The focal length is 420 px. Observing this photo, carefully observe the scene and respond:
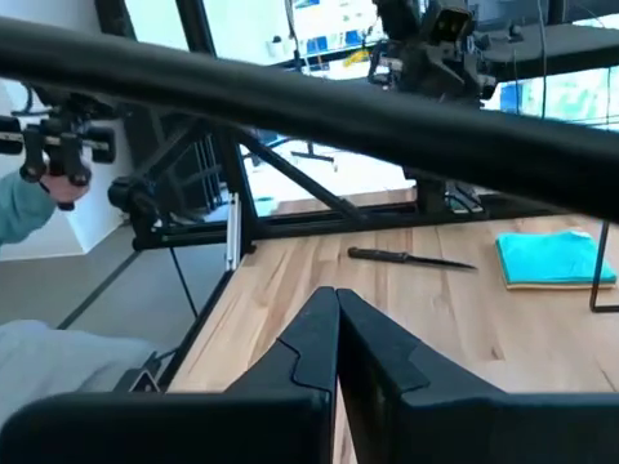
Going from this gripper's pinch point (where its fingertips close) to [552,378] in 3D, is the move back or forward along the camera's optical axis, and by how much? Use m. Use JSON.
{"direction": "forward", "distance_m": 0.335}

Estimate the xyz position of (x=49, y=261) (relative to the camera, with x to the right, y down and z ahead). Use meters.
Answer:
(-1.757, 0.196, 2.743)

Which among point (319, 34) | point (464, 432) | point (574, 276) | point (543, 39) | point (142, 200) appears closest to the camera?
point (464, 432)

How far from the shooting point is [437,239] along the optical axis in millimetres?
734

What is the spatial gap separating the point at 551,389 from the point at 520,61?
2.621 feet

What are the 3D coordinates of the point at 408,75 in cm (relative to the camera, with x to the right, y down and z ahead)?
(12.5, -19.9, 53.6)

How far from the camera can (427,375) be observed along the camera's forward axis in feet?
0.205

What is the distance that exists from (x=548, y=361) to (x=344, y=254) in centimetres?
36.3

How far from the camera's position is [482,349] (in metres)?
0.495

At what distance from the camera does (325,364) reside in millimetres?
66

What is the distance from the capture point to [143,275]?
232.3cm

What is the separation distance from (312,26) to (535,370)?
9.400ft

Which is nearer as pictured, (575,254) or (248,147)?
(575,254)

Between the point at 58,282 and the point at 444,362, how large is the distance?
2835 mm

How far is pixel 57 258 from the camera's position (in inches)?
108.85

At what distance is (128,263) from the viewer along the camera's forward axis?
2495 mm

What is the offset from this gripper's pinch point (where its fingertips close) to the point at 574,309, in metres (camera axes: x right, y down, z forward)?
(0.321, 0.078, 0.416)

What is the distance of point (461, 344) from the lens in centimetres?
50.9

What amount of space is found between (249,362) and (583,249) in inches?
19.39

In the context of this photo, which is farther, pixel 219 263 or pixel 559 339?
pixel 219 263

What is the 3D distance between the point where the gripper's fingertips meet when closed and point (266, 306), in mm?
555

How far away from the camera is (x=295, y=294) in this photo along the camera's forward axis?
2.181ft

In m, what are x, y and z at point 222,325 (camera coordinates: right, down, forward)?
(-0.132, 0.141, 0.627)

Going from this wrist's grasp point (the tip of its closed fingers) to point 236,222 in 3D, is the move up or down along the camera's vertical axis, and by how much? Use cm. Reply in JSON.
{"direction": "up", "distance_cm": 3.8}

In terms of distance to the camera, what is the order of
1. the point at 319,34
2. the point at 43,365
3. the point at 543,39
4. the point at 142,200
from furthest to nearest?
the point at 319,34, the point at 543,39, the point at 142,200, the point at 43,365

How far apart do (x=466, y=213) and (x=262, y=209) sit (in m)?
0.394

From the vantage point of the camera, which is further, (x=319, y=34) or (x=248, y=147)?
(x=319, y=34)
